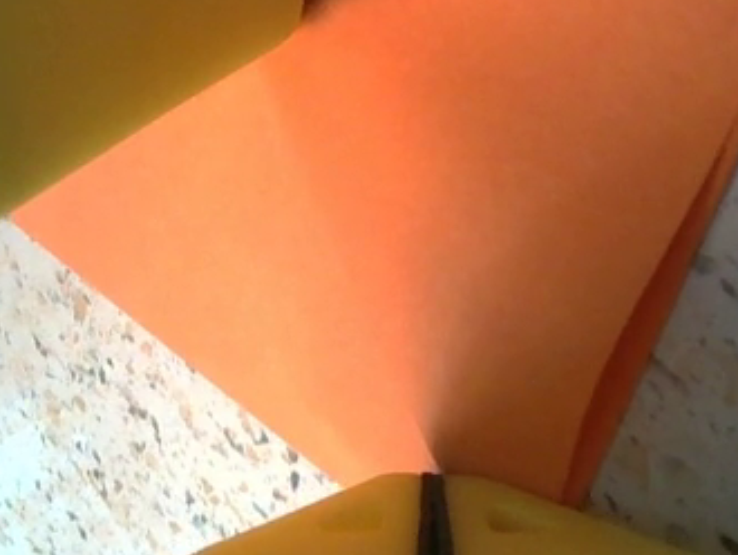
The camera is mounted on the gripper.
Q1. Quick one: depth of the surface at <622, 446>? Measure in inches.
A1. Looks like 3.1 inches.

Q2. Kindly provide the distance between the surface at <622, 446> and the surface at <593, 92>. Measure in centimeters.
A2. Looks like 3.2 centimeters.

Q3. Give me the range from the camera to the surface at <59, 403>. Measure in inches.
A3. I'd estimate 5.9 inches.

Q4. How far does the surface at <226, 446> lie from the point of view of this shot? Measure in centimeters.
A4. It's 12.1 centimeters away.

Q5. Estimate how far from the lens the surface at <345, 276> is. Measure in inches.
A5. 3.7 inches or so.

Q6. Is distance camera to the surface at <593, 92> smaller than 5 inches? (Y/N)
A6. Y

